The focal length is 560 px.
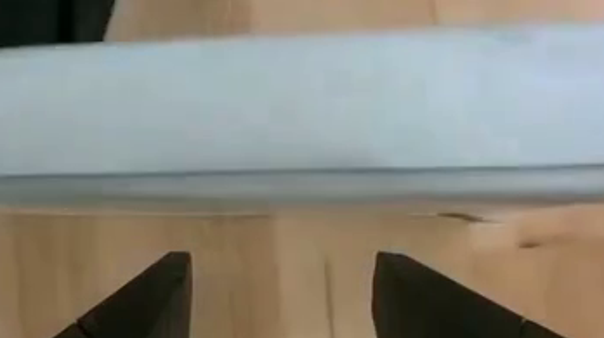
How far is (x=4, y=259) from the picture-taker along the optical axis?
0.436ft

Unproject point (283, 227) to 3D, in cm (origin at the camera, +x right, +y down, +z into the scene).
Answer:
(-0.5, 1.4, 13.5)

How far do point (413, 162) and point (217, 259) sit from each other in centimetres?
9.2

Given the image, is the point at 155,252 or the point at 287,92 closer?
the point at 287,92

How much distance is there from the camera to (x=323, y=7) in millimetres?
144

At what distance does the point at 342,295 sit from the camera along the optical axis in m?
0.133

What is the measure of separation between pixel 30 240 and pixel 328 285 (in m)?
0.074

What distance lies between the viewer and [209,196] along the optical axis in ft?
0.168

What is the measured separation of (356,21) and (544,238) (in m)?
0.068

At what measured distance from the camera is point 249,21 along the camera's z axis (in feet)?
0.472

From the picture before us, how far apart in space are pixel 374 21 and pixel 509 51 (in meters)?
0.096

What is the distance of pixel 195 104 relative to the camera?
5.1 cm

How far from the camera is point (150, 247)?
0.134 metres

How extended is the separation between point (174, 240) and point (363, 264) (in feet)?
0.150

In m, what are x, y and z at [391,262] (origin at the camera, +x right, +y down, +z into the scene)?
(0.016, 0.017, 0.102)

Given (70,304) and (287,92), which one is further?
(70,304)

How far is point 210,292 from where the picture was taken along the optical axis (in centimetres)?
13.3

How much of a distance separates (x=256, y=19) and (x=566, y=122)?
0.344ft

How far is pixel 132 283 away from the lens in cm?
8.6

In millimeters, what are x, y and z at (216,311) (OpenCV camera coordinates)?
(-21, 34, 132)

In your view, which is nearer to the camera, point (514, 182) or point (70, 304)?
point (514, 182)
